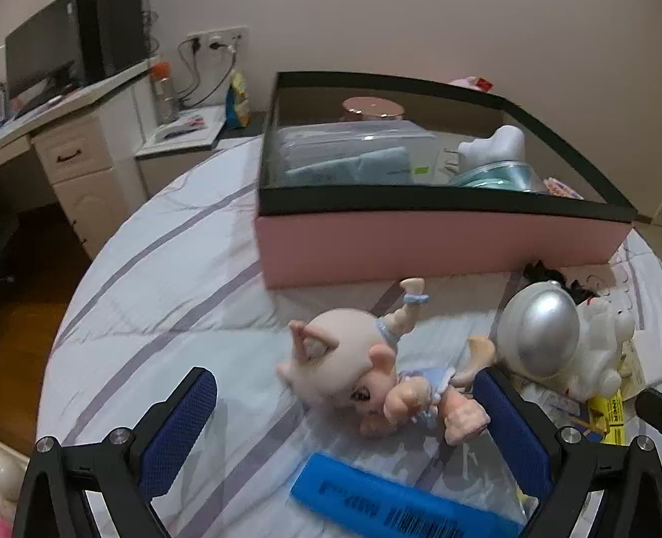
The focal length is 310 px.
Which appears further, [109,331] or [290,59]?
[290,59]

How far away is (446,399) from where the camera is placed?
96 mm

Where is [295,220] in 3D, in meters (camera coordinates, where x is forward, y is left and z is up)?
(0.129, 0.015, 0.020)

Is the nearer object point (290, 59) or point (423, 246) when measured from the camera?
point (423, 246)

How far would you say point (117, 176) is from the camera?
0.779m

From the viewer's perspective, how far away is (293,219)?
5.07 inches

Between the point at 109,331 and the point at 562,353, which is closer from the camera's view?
the point at 562,353

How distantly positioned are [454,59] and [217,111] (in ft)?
3.347

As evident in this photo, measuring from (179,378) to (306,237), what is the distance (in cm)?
8.5

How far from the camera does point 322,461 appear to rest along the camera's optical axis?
0.312ft

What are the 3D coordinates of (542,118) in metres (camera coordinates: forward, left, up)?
(1.234, -1.123, 0.823)

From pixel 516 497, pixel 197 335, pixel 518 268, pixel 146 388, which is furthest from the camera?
pixel 518 268

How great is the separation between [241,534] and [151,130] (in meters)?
1.271

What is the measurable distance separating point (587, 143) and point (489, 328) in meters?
2.077

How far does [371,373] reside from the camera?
0.100 m

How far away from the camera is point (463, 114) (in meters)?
0.316

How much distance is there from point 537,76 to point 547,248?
1572 millimetres

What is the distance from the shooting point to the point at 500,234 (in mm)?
150

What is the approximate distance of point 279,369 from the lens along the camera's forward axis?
11.5cm

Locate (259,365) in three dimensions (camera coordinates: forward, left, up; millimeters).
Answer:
(127, 31, -41)

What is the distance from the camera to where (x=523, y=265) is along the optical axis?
172 millimetres

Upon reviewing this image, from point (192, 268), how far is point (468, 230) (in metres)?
0.150

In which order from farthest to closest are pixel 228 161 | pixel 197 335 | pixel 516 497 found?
pixel 228 161
pixel 197 335
pixel 516 497
